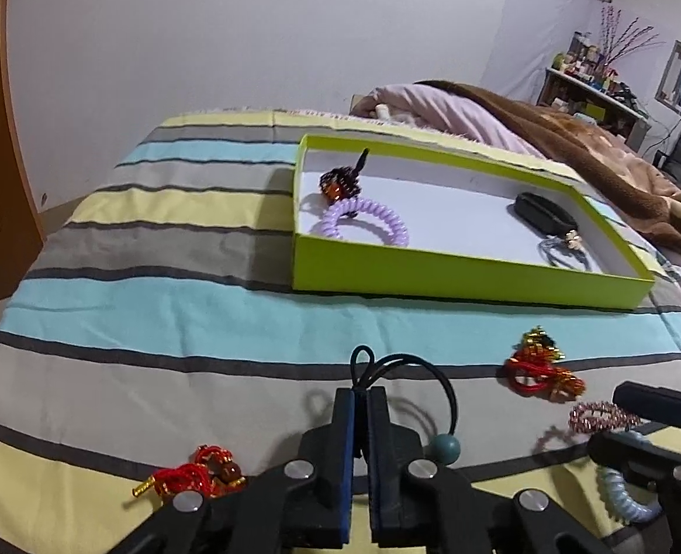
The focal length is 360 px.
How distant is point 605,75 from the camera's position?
173.6 cm

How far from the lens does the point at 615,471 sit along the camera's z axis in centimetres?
11.7

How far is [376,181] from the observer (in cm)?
29.7

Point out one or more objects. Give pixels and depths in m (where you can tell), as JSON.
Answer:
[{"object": "dark beaded ornament", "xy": [340, 183], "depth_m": 0.243}, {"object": "lime green box", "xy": [451, 277], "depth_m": 0.187}, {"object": "purple spiral tie", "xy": [363, 222]}, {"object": "black hair tie", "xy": [425, 365]}, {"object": "teal bead", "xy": [445, 448], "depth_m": 0.121}, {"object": "black band", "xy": [542, 213]}]

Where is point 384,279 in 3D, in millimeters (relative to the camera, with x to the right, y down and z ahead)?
(23, 1, 185)

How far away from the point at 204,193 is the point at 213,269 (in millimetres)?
88

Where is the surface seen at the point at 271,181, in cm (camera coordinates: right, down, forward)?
(-5.5, -7.6, 27.6)

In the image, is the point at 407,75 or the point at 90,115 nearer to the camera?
the point at 90,115

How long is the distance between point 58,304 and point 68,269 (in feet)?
0.094

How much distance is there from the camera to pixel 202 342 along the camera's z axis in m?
0.155

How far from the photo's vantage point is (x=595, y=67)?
5.798 feet

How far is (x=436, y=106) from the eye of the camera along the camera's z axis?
633mm

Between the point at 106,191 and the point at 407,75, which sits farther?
the point at 407,75

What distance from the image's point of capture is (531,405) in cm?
15.2

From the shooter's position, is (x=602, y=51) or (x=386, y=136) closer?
(x=386, y=136)

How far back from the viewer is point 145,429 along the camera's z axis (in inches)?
4.69

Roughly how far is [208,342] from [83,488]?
3.47 inches

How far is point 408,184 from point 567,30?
8.429 feet
